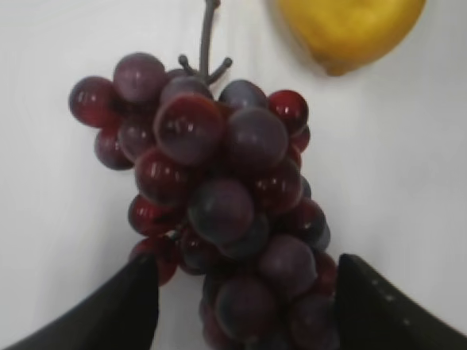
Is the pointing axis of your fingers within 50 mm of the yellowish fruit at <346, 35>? no
